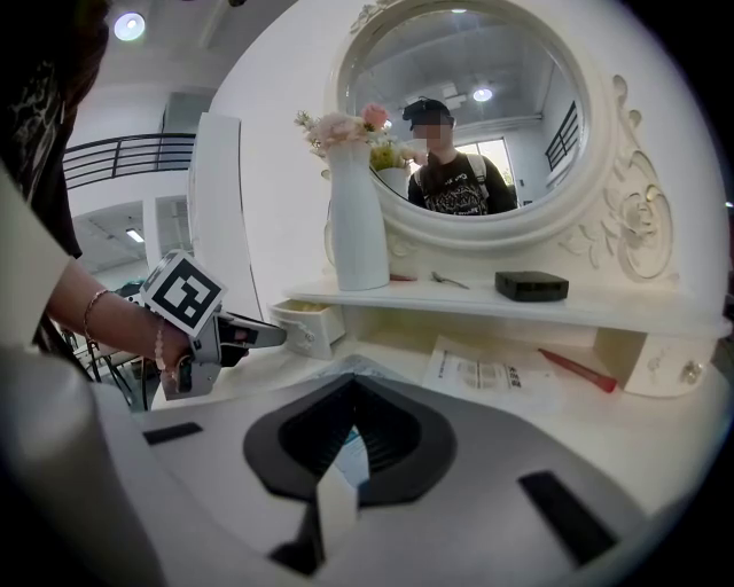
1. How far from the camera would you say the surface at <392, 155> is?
about 32.1 cm
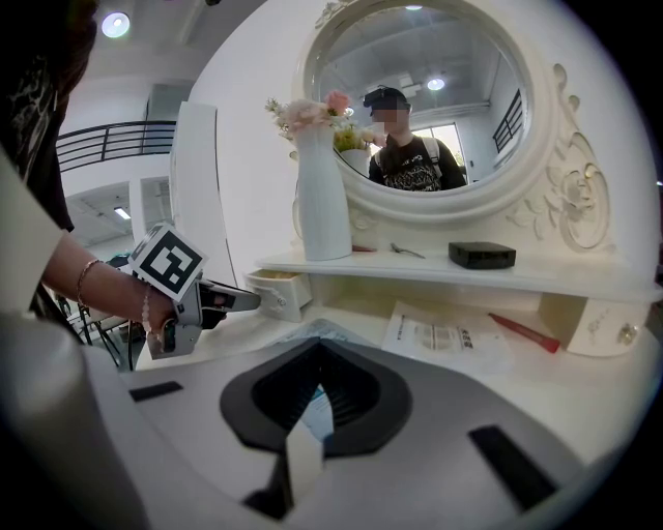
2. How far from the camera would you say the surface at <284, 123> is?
about 23.0 cm
